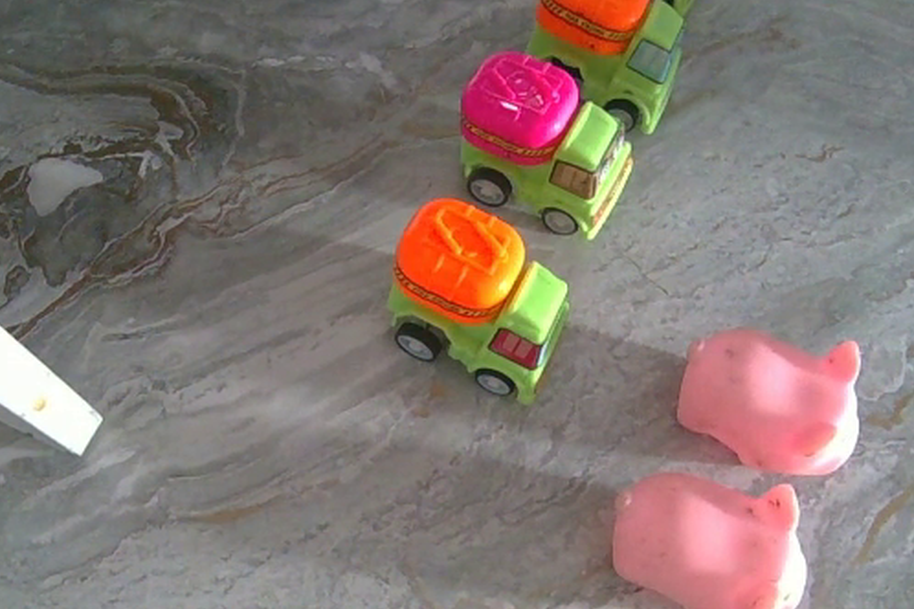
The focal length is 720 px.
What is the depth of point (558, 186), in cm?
19.8
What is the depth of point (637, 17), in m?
0.202
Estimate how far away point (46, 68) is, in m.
0.226
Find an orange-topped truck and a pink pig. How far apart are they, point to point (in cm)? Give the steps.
Orange-topped truck: at (467, 298), depth ~ 17.0 cm
Pink pig: at (716, 547), depth ~ 16.0 cm
Difference in the image plane ~ 7.9 cm
Depth difference = 17.0 - 16.0 = 1.0 cm
Straight-line distance = sqrt(difference in the image plane**2 + depth difference**2) = sqrt(7.9**2 + 1.0**2) = 8.0 cm
